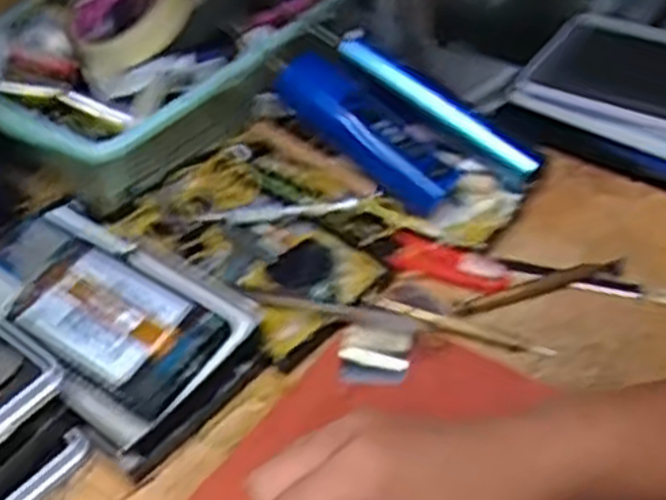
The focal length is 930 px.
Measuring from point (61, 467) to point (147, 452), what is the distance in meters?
0.044

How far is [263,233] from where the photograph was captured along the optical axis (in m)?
0.570

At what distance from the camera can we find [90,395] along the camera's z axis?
46.8cm

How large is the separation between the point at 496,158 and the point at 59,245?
10.55 inches

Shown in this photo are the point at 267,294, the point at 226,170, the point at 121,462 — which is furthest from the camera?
the point at 226,170

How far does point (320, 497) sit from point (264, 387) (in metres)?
0.127

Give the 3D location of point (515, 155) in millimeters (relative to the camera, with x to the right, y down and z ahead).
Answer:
(112, -58, 570)

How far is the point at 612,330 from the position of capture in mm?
506

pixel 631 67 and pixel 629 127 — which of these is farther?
pixel 631 67

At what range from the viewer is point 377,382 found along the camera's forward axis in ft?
1.632

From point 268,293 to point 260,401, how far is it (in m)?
0.064

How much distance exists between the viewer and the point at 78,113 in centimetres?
58.8

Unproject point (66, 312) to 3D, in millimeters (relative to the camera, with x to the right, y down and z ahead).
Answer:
(-143, 34, 495)

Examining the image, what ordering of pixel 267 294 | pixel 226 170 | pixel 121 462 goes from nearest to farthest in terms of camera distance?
pixel 121 462 → pixel 267 294 → pixel 226 170

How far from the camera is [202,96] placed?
0.582m

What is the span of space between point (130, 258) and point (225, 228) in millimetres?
67

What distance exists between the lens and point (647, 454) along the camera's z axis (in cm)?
39.2

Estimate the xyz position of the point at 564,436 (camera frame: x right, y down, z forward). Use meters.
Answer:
(0.097, 0.078, 0.392)

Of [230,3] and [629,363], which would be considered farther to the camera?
[230,3]

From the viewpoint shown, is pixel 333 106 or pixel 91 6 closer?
pixel 333 106

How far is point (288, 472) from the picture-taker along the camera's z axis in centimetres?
39.2

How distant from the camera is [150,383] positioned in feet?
1.542

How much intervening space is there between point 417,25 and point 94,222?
0.244m
